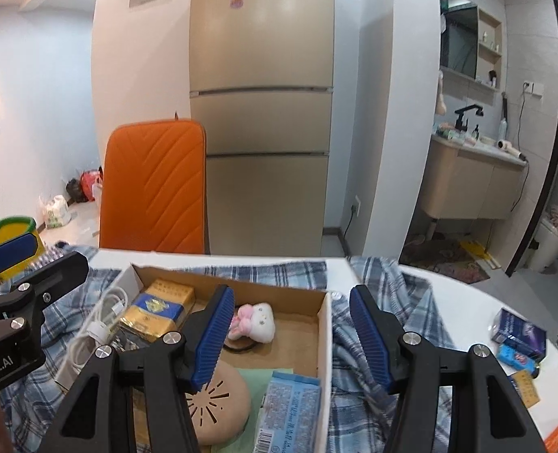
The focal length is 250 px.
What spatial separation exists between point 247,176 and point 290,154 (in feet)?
0.594

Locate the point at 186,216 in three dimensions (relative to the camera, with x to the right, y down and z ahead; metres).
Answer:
(-0.191, -0.021, 0.491)

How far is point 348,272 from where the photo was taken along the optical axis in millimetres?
333

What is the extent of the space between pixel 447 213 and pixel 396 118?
1.980ft

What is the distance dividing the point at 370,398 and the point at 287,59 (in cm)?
89.3

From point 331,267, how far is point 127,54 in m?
1.612

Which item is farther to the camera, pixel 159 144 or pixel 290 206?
pixel 290 206

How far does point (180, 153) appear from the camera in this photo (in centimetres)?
46.7

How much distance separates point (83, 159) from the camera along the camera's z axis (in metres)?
2.301

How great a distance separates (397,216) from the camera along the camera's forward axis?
1.110 meters

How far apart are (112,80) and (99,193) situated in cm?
116.5

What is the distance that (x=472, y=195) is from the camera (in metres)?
1.024

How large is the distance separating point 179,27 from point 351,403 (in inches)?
63.27

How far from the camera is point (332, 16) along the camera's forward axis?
0.611 m

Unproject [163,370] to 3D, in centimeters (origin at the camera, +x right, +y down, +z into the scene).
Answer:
(-3.5, 4.2, 5.9)

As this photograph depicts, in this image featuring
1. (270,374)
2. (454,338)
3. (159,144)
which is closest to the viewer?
(270,374)

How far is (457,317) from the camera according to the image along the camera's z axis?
0.794ft

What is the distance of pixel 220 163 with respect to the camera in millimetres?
902

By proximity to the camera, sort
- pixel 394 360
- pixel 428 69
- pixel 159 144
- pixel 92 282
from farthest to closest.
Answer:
1. pixel 428 69
2. pixel 159 144
3. pixel 92 282
4. pixel 394 360

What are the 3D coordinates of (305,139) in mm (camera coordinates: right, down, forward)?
(94, -315, 858)

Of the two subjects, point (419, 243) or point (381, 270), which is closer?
point (381, 270)

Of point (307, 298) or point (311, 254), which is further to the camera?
point (311, 254)

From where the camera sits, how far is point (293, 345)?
0.743 feet
